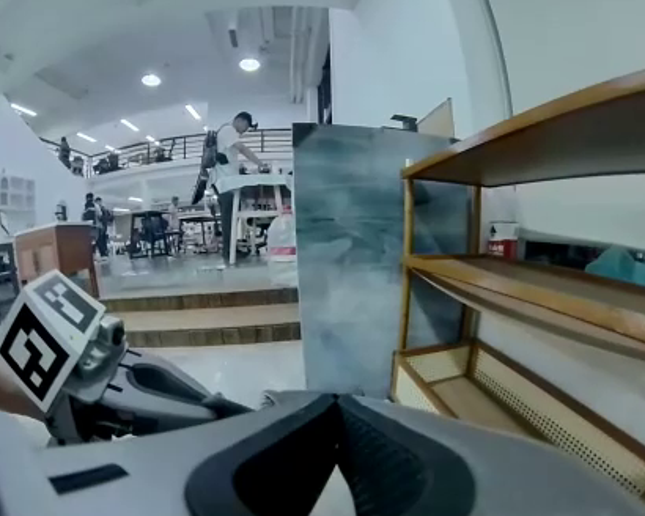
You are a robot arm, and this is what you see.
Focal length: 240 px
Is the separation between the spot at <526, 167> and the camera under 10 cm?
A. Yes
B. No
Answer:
B
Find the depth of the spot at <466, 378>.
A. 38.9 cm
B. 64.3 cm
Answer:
B
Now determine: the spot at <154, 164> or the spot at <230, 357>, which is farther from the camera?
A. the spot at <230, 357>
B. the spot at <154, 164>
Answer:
B
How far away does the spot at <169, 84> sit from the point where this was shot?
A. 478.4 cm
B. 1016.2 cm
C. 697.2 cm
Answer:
A
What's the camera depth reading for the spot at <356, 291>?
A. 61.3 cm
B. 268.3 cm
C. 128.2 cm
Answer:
A
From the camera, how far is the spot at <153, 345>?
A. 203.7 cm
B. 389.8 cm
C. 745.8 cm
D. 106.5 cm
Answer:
D
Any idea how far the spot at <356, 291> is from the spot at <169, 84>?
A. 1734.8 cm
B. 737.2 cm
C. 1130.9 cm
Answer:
B
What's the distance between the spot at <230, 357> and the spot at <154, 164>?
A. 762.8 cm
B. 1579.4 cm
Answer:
A
